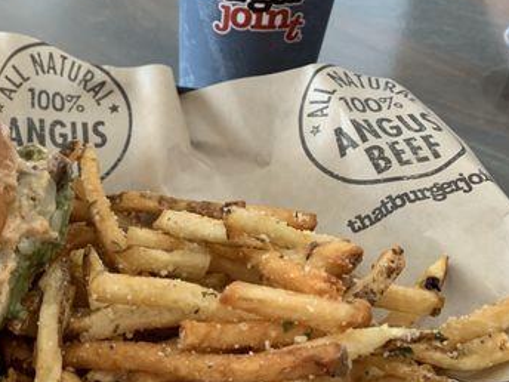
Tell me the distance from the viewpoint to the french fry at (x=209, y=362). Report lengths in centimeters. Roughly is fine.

Looking through the camera, the french fry at (x=209, y=362) is about 40 centimeters away.

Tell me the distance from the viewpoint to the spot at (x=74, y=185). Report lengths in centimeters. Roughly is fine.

Looking through the camera, the spot at (x=74, y=185) is about 46 centimeters away.

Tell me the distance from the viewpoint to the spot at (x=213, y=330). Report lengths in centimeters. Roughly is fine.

Looking through the camera, the spot at (x=213, y=330) is about 41 centimeters away.

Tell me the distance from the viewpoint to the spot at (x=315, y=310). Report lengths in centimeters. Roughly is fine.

Looking through the camera, the spot at (x=315, y=310) is about 40 centimeters away.

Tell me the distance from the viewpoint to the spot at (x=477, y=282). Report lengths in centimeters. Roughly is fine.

Looking through the camera, the spot at (x=477, y=282) is about 46 centimeters away.

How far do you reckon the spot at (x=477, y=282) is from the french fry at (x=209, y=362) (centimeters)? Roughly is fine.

The estimated distance from the french fry at (x=209, y=362) to the spot at (x=477, y=282) is 12 centimeters.

